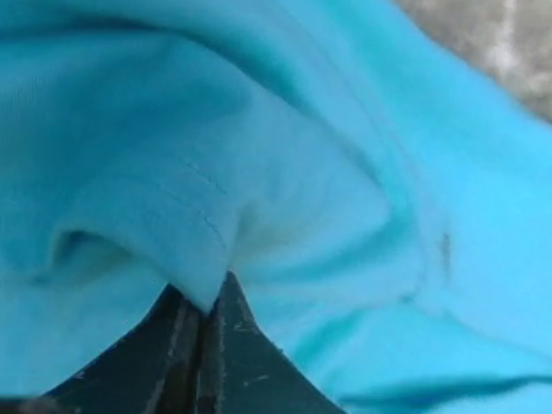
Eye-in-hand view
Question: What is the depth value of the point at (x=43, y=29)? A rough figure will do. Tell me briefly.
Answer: Seen from the camera, the point at (x=43, y=29) lies at a depth of 0.13m.

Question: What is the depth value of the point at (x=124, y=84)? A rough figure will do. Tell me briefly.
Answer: Seen from the camera, the point at (x=124, y=84) lies at a depth of 0.14m.

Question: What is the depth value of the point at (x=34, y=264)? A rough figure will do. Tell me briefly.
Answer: Seen from the camera, the point at (x=34, y=264) lies at a depth of 0.15m.

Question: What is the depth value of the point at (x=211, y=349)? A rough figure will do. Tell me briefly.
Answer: Seen from the camera, the point at (x=211, y=349) lies at a depth of 0.10m.

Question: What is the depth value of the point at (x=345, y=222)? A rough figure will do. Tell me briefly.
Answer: Seen from the camera, the point at (x=345, y=222) lies at a depth of 0.19m.

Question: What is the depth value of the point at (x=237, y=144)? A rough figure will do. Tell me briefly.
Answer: Seen from the camera, the point at (x=237, y=144) lies at a depth of 0.15m.

